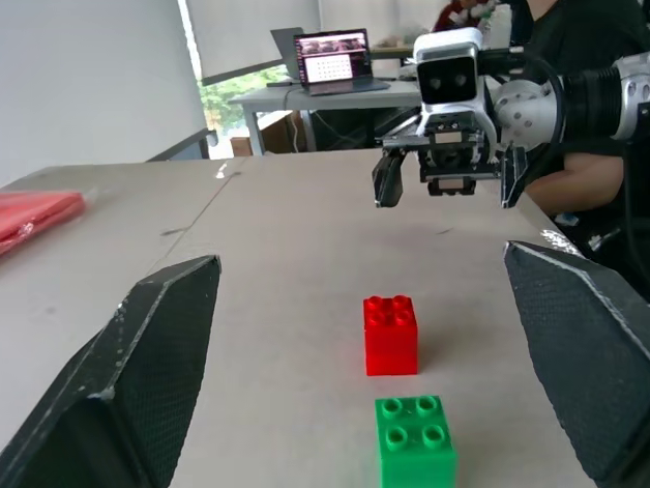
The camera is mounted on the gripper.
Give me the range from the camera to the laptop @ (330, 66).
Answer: The depth is 1375 mm.
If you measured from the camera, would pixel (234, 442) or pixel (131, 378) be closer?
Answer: It's pixel (131, 378).
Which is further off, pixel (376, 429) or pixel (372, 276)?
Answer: The farther one is pixel (372, 276).
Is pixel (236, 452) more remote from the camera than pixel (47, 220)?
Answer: no
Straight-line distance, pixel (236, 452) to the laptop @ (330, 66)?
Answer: Just about 1363 mm.
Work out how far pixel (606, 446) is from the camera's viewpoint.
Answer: Approximately 66 mm.
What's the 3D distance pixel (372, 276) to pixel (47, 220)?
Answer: Best guess: 403 mm.
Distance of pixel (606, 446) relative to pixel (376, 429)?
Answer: Close to 164 mm.
